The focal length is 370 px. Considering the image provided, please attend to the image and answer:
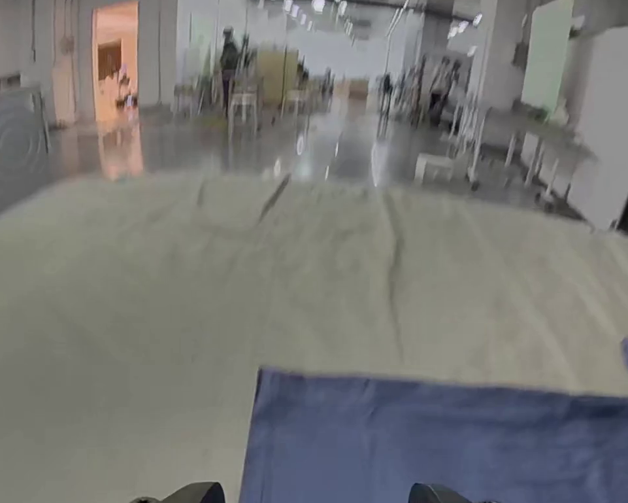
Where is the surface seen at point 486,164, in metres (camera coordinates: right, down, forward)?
(2.096, -1.142, 4.260)

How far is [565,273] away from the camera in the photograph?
592mm

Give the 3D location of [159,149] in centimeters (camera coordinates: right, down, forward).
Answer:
(-168.2, -118.0, 386.0)

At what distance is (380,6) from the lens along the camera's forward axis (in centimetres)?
586.4

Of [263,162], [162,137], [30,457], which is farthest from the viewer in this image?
[162,137]

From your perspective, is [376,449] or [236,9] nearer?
[376,449]

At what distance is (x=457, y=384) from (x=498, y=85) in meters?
5.829

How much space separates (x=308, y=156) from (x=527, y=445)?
355.6cm

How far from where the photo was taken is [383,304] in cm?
44.1

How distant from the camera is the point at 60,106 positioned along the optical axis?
5.567 meters

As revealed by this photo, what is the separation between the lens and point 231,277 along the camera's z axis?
0.476m

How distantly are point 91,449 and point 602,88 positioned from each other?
3.872m

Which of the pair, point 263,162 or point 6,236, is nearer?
point 6,236

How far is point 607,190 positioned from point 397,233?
278.9 centimetres

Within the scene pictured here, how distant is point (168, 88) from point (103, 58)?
1594mm

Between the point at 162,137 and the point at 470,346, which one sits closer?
the point at 470,346

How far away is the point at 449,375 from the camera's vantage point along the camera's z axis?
33.7cm

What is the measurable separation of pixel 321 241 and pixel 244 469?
1.327ft

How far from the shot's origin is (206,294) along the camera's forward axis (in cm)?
44.0

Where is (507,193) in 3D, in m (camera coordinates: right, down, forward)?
(1.743, -0.584, 3.113)

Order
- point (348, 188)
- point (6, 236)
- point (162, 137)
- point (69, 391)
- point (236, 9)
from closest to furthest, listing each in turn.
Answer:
point (69, 391), point (6, 236), point (348, 188), point (162, 137), point (236, 9)

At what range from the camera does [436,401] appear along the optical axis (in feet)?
0.998

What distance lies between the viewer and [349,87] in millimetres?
6459
